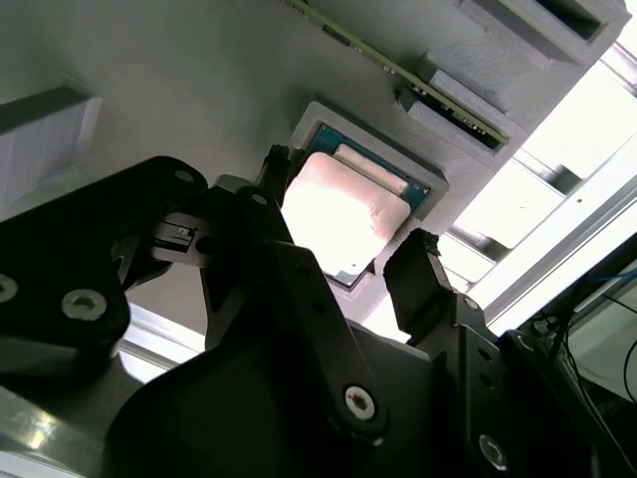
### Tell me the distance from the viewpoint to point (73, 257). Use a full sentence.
The camera is separated from point (73, 257) by 69 mm.

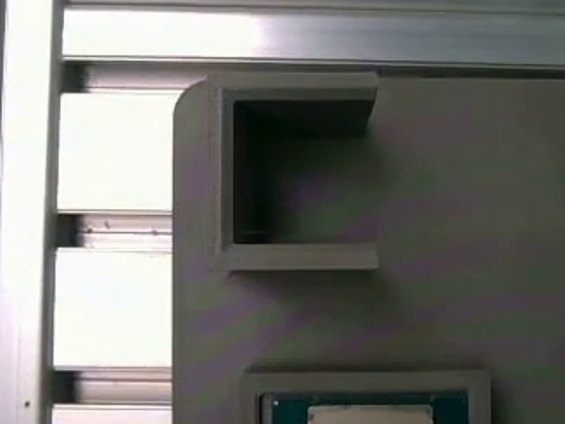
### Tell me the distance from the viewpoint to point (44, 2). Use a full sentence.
The camera is separated from point (44, 2) by 185 mm.

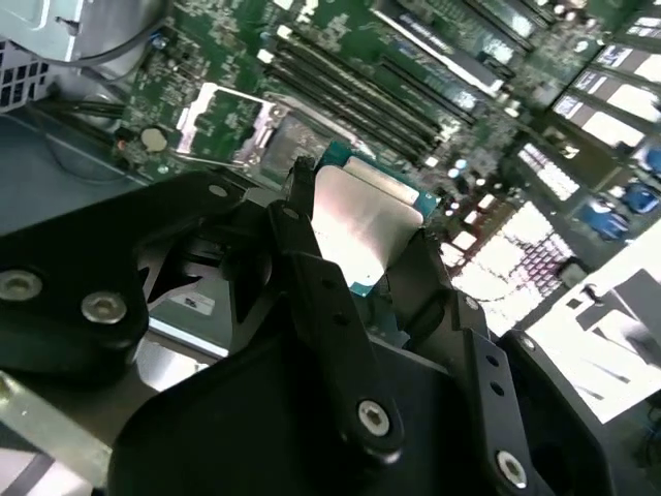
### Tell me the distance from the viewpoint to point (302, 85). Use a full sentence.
The camera is separated from point (302, 85) by 313 mm.

